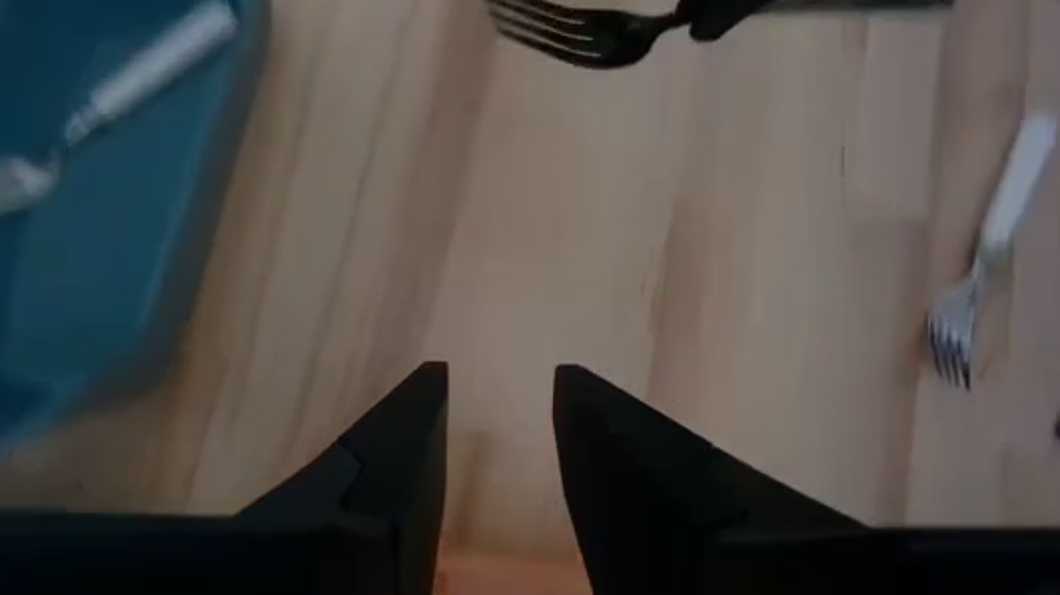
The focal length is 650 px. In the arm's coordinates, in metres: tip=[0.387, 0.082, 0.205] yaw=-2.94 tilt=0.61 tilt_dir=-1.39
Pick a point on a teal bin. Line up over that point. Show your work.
Teal bin: pixel (6, 320)
Going straight down, the gripper lands at: (469, 439)
Error right in the picture ≈ -0.225 m
Error up in the picture ≈ 0.056 m
Picture right, in the arm's axes = (cos(yaw), sin(yaw)) = (cos(-2.94), sin(-2.94)) = (-0.980, -0.200)
Picture up, in the arm's axes = (-sin(yaw), cos(yaw)) = (0.200, -0.980)
Move = error right × picture right + error up × picture up = -0.225 × (-0.980, -0.200) + 0.056 × (0.200, -0.980) = (0.232, -0.010) m
Target = tip + move = (0.387, 0.082) + (0.232, -0.010) = (0.619, 0.072) m
Distance to move = √(0.232² + (-0.010)²) = 0.232 m
Already lined up (within 0.02 m)? 0.232 ≥ 0.02, so no
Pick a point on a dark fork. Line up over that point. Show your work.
Dark fork: pixel (593, 38)
Going straight down, the gripper lands at: (469, 439)
Error right in the picture ≈ 0.038 m
Error up in the picture ≈ 0.126 m
Picture right, in the arm's axes = (cos(yaw), sin(yaw)) = (cos(-2.94), sin(-2.94)) = (-0.980, -0.200)
Picture up, in the arm's axes = (-sin(yaw), cos(yaw)) = (0.200, -0.980)
Move = error right × picture right + error up × picture up = 0.038 × (-0.980, -0.200) + 0.126 × (0.200, -0.980) = (-0.012, -0.131) m
Target = tip + move = (0.387, 0.082) + (-0.012, -0.131) = (0.375, -0.049) m
Distance to move = √((-0.012)² + (-0.131)²) = 0.132 m
Already lined up (within 0.02 m)? 0.132 ≥ 0.02, so no
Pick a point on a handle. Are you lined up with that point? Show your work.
Handle: pixel (1037, 138)
Going straight down, the gripper lands at: (469, 439)
Error right in the picture ≈ 0.314 m
Error up in the picture ≈ 0.160 m
Picture right, in the arm's axes = (cos(yaw), sin(yaw)) = (cos(-2.94), sin(-2.94)) = (-0.980, -0.200)
Picture up, in the arm's axes = (-sin(yaw), cos(yaw)) = (0.200, -0.980)
Move = error right × picture right + error up × picture up = 0.314 × (-0.980, -0.200) + 0.160 × (0.200, -0.980) = (-0.276, -0.220) m
Target = tip + move = (0.387, 0.082) + (-0.276, -0.220) = (0.111, -0.138) m
Distance to move = √((-0.276)² + (-0.220)²) = 0.353 m
Lined up (within 0.02 m)? 0.353 ≥ 0.02, so no
